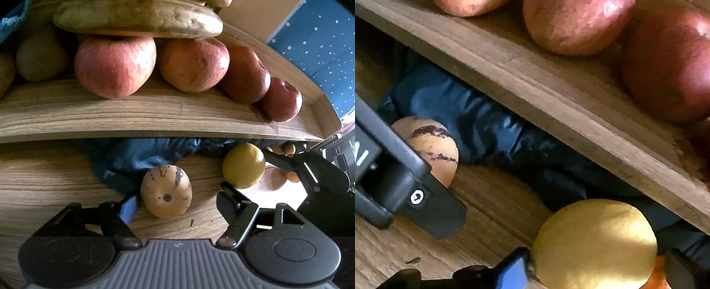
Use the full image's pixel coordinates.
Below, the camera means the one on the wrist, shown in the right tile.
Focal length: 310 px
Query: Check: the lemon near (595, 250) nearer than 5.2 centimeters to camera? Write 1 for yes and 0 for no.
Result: 0
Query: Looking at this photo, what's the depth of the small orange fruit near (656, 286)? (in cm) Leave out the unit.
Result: 14.6
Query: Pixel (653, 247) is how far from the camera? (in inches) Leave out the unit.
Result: 5.2
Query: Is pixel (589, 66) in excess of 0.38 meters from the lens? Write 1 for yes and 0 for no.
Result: 0
